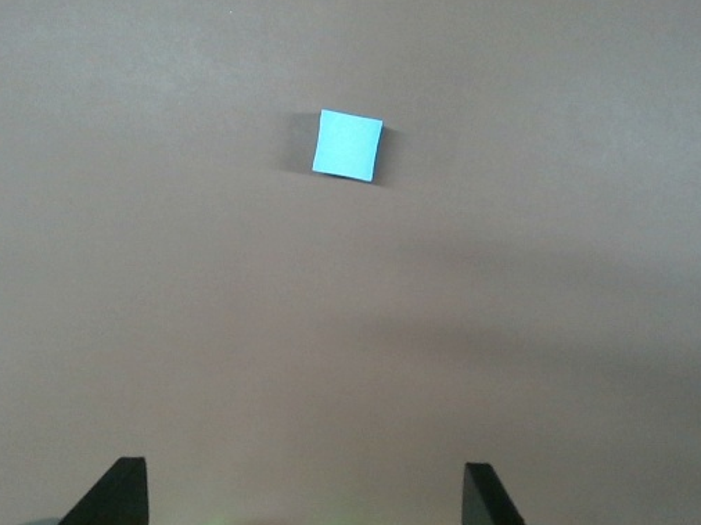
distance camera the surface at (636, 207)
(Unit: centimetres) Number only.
61.3

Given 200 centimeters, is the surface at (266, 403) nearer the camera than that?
yep

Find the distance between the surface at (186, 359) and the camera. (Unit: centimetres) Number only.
63.6

